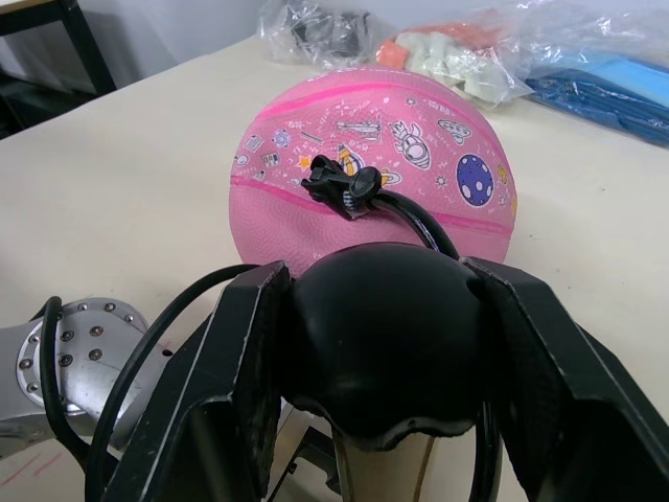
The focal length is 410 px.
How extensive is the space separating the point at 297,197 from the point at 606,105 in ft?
1.450

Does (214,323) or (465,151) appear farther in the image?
(465,151)

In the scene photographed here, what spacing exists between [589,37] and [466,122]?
17.14 inches

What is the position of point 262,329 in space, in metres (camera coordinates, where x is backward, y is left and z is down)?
(-0.073, 0.013, 0.015)

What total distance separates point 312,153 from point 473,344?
0.511 feet

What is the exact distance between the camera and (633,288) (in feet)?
0.992

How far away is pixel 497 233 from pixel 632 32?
0.501 meters

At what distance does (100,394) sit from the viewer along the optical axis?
0.612 feet

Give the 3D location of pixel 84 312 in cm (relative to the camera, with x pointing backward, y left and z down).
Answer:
(-21.1, 13.1, 3.3)

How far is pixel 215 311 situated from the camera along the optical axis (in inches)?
2.82

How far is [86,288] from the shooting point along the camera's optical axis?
0.359m

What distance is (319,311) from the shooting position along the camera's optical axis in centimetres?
7.8

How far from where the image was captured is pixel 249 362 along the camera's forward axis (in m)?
0.065

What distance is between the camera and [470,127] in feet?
0.724

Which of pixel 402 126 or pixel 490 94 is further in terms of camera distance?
pixel 490 94

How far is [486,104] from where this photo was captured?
1.672ft

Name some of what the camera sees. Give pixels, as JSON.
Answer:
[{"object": "black needle fitting", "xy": [345, 186]}]

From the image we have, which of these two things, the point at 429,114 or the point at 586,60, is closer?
the point at 429,114
